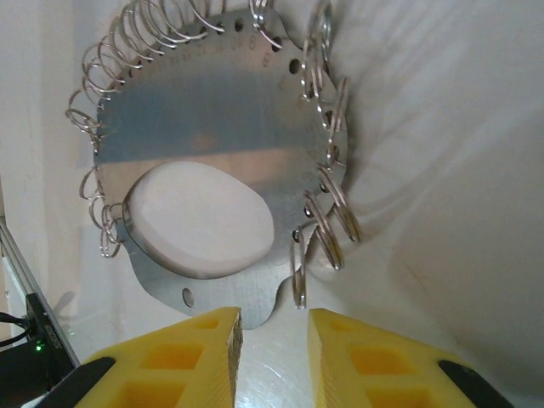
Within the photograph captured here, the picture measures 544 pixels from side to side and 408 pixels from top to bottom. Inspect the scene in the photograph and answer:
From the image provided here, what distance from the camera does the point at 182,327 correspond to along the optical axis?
0.077 m

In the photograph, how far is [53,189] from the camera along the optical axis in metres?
0.300

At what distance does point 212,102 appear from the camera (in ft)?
0.418

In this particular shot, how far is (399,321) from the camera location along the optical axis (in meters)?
0.087

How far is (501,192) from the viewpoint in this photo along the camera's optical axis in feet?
0.222

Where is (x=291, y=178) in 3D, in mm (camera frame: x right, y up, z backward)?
(7, 8, -105)

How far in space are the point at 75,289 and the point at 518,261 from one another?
329 millimetres

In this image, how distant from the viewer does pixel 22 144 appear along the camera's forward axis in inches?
14.32

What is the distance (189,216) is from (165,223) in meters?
0.024

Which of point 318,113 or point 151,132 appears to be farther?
point 151,132

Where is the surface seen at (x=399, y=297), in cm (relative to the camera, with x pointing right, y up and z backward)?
(3.3, -2.4, -8.6)

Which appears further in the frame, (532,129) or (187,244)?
(187,244)

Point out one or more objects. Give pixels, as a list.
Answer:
- keyring (212, 127)

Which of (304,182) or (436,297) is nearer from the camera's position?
(436,297)

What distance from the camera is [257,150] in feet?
0.375

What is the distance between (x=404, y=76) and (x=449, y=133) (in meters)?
0.017

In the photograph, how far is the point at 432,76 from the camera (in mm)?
74

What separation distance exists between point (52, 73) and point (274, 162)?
0.240m
